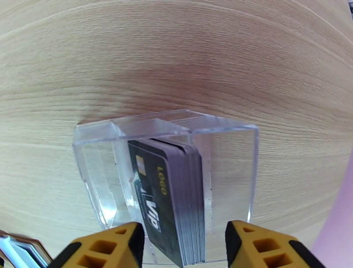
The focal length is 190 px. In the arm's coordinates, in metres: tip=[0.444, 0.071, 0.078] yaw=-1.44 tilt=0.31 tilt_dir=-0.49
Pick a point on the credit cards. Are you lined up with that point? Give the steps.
Credit cards: at (176, 194)
Going straight down, the gripper lands at: (185, 227)
Gap right in the image: about -0.004 m
Gap up in the image: about 0.021 m
Image right, in the arm's axes = (cos(yaw), sin(yaw)) = (cos(-1.44), sin(-1.44)) = (0.130, -0.991)
Image up, in the arm's axes = (-sin(yaw), cos(yaw)) = (0.991, 0.130)
Move = gap right * image right + gap up * image up = -0.004 * (0.130, -0.991) + 0.021 * (0.991, 0.130) = (0.020, 0.007) m
Goal = tip + move = (0.444, 0.071) + (0.020, 0.007) = (0.464, 0.078) m
Length of the move = sqrt(0.020^2 + 0.007^2) = 0.021 m
Lined up (within 0.02 m)? 0.021 >= 0.02, so no
